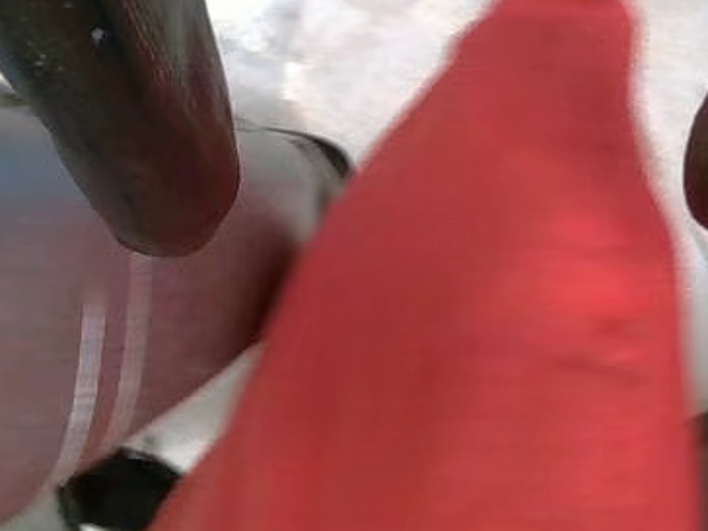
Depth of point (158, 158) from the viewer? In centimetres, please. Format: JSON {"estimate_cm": 7.8}
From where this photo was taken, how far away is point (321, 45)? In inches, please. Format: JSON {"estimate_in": 25.6}
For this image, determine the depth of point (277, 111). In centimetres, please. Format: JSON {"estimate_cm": 65.3}
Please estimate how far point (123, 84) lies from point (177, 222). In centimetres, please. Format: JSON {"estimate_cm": 2.7}
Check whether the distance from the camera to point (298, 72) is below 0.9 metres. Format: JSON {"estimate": true}
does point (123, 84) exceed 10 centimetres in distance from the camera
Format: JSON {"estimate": false}
